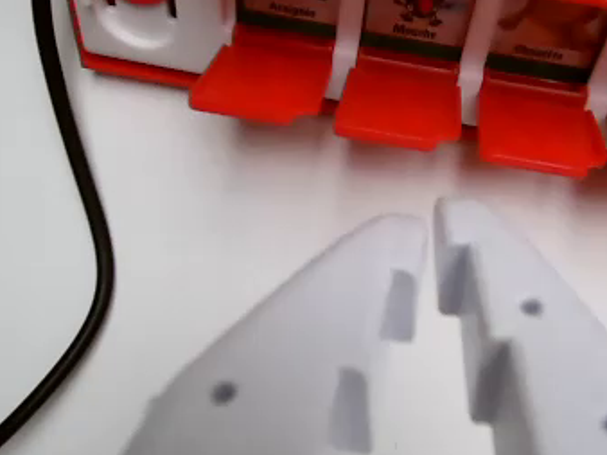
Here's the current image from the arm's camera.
[INFO] estimated depth of the surface at column 528, row 92: 144 millimetres
[INFO] the surface at column 227, row 297 distance to camera: 174 millimetres
[INFO] est. distance the surface at column 157, row 62 to the surface at column 264, row 184: 43 millimetres
[INFO] depth to the surface at column 421, row 331: 167 millimetres
[INFO] line length the surface at column 528, row 92 to the surface at column 227, row 297: 95 millimetres
[INFO] sensor-to-surface at column 275, row 112 distance: 130 millimetres
[INFO] the surface at column 264, row 184 z-depth: 172 millimetres
